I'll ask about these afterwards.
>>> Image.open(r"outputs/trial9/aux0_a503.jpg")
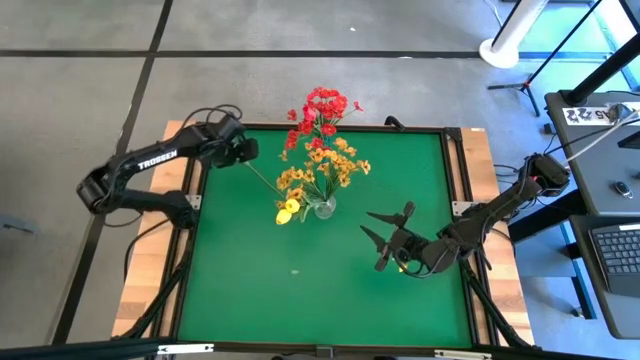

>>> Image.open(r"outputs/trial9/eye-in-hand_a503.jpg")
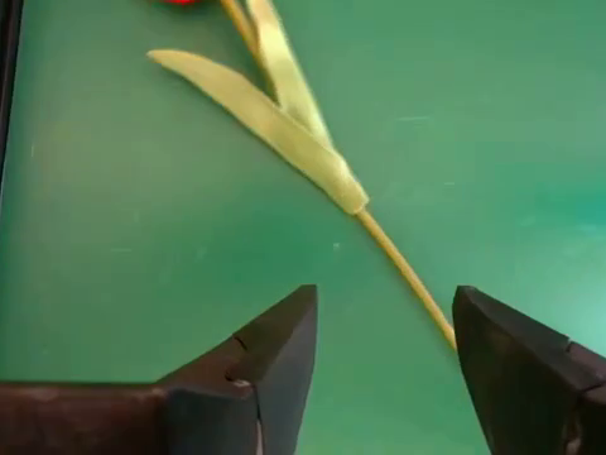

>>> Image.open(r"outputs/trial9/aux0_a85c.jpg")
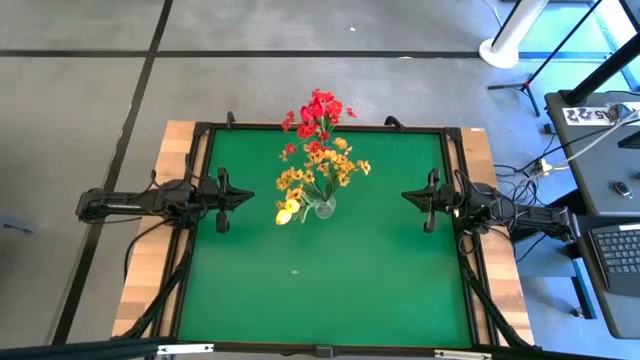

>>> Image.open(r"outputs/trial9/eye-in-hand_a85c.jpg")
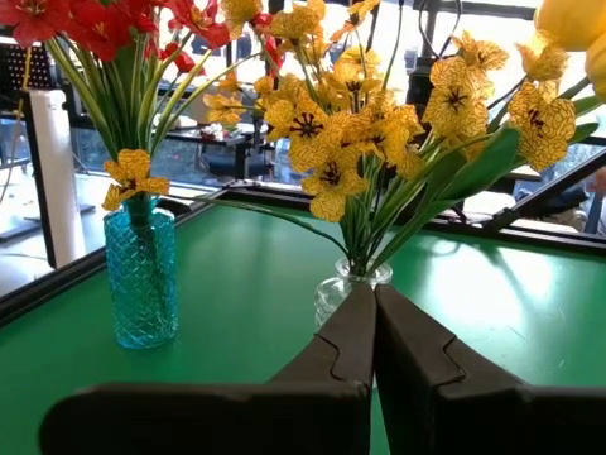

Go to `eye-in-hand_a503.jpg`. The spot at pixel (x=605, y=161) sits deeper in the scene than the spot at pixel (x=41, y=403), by 165 millimetres.
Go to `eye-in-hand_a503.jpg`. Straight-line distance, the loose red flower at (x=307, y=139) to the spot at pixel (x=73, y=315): 125 millimetres.
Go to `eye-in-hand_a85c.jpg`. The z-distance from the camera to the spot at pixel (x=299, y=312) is 459 millimetres.
